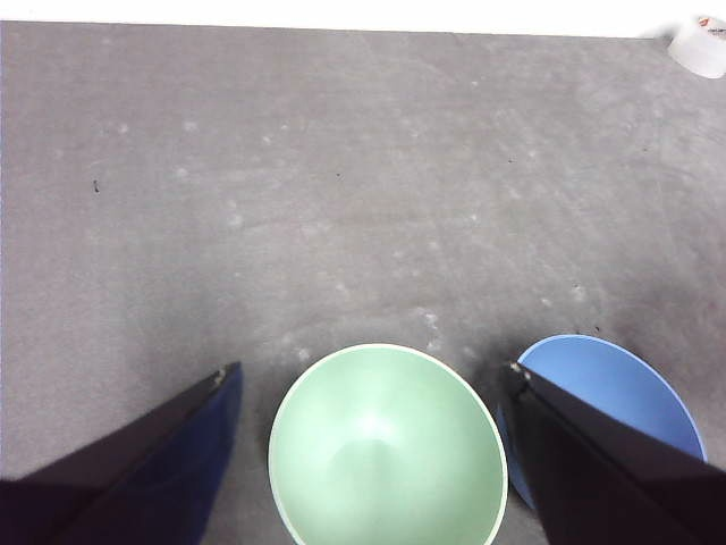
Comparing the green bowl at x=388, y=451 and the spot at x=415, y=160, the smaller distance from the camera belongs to the green bowl at x=388, y=451.
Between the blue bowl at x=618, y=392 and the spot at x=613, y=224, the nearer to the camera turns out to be the blue bowl at x=618, y=392.
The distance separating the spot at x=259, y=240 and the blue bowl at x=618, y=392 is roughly 34.4 centimeters.
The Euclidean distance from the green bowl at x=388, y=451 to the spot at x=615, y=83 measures 75.2 centimeters.
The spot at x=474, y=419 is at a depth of 36.0 centimeters.
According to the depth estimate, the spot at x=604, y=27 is 94.8 centimeters from the camera.
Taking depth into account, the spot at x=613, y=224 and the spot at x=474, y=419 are 37.9 centimeters apart.
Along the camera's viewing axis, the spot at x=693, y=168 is 73.6 centimeters out.
